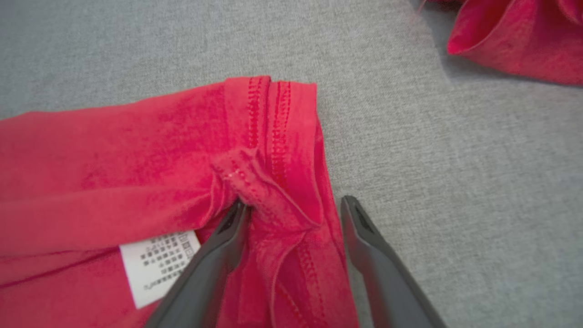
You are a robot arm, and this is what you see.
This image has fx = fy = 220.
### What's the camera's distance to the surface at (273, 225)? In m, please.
Around 0.090m.

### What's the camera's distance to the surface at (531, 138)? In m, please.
Around 0.098m.

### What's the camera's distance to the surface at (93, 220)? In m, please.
Around 0.088m.

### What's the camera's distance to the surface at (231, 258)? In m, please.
Around 0.078m.

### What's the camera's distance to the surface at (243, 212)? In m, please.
Around 0.090m.

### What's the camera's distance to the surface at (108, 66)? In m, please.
Around 0.131m.

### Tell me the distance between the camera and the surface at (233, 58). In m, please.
Around 0.123m.

